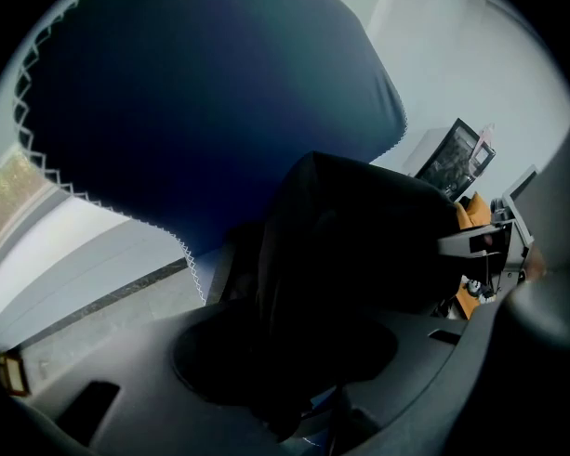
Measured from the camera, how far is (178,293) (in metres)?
0.48

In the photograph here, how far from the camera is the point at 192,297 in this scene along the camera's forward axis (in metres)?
0.49

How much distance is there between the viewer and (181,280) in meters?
0.52

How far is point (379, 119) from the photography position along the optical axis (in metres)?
0.19

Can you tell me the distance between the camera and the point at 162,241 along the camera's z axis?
42.8 centimetres

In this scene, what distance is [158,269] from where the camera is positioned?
0.46 metres

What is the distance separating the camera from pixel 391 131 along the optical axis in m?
0.22

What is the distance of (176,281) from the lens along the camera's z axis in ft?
1.66
